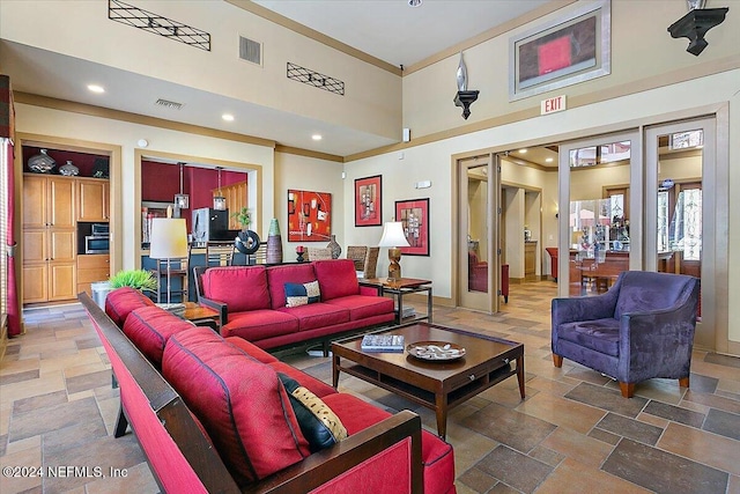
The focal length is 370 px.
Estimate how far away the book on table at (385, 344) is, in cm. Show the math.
Opposite edges: (360, 343), (404, 343)
Actual span ≈ 30.5 cm
Span in the image = 404 − 360 = 44 px
Depth = focal length × actual span ÷ span in the image = 370 × 30.5 ÷ 44 = 256.5 cm
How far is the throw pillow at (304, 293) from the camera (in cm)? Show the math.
Opposite edges: (284, 293), (320, 293)
Actual span ≈ 37.8 cm
Span in the image = 320 − 284 = 36 px
Depth = focal length × actual span ÷ span in the image = 370 × 37.8 ÷ 36 = 388.5 cm
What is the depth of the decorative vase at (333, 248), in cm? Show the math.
Opposite edges: (329, 236), (338, 258)
Actual span ≈ 33.3 cm
Span in the image = √((338 − 329)² + (258 − 236)²) = 24 px
Depth = focal length × actual span ÷ span in the image = 370 × 33.3 ÷ 24 = 513.4 cm
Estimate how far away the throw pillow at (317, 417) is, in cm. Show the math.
Opposite edges: (281, 372), (323, 449)
Actual span ≈ 25.3 cm
Span in the image = √((323 − 281)² + (449 − 372)²) = 88 px
Depth = focal length × actual span ÷ span in the image = 370 × 25.3 ÷ 88 = 106.4 cm
